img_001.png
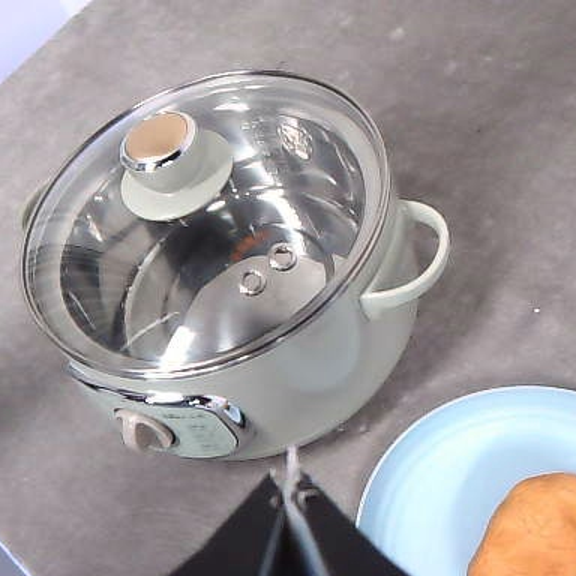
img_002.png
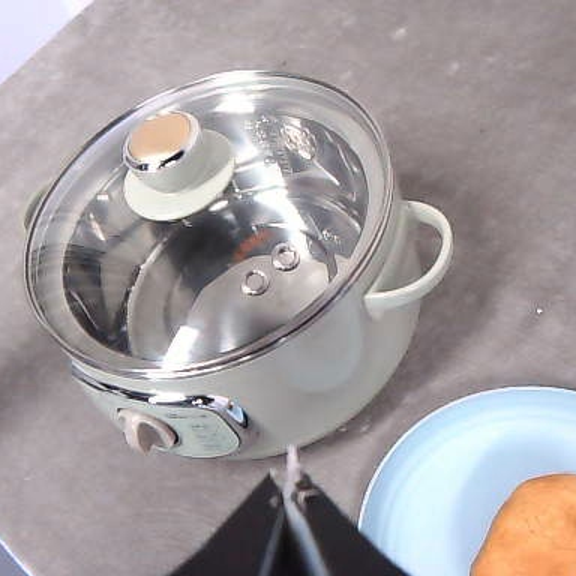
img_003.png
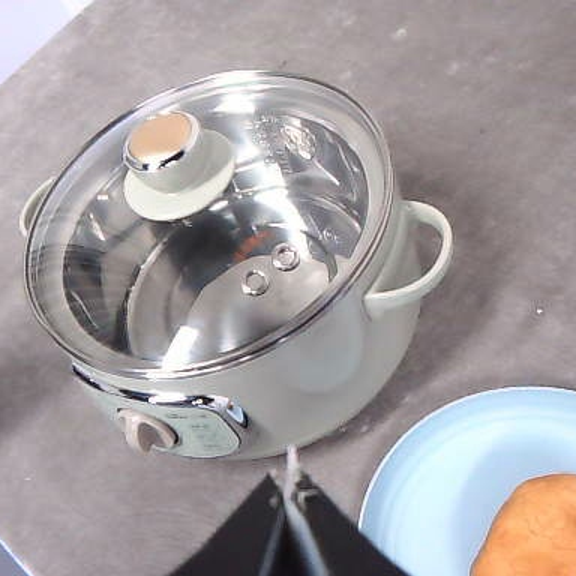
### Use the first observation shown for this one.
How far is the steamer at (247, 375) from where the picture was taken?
0.368 m.

